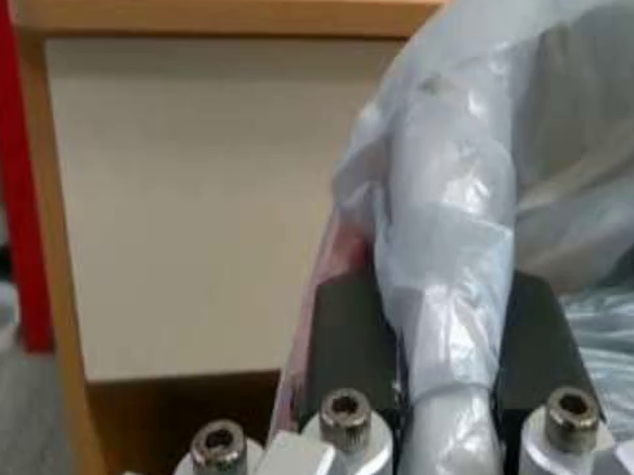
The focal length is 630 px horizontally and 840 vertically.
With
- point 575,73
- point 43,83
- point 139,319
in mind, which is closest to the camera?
point 575,73

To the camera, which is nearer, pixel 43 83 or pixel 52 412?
pixel 43 83

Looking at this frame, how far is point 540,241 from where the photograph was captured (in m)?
0.149

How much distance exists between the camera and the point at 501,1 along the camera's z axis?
0.121 metres

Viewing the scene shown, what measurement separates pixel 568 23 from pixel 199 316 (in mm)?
267

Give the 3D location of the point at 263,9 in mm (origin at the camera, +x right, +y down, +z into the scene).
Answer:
(-24, -78, 293)

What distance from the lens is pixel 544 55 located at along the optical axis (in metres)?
0.125

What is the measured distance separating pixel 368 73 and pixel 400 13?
0.096ft

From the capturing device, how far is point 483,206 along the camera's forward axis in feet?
0.321

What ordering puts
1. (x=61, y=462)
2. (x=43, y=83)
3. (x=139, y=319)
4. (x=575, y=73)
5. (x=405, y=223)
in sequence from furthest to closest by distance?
(x=61, y=462), (x=139, y=319), (x=43, y=83), (x=575, y=73), (x=405, y=223)

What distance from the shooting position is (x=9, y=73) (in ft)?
2.589

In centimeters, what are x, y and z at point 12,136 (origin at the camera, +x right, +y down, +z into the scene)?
(-37.5, -9.3, 81.3)

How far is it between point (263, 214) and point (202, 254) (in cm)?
3.7

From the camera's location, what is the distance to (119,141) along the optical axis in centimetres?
31.8

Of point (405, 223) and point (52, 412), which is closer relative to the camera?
point (405, 223)

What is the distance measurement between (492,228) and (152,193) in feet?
0.842

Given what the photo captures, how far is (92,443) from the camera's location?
0.382m

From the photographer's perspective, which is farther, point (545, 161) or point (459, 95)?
point (545, 161)

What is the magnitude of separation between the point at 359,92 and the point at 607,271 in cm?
18.9

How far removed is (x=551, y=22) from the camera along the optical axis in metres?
0.123

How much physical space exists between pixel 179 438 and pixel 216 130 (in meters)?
0.402

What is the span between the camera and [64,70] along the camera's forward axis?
11.96 inches

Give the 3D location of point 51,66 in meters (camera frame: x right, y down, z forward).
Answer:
(-0.122, -0.059, 0.303)
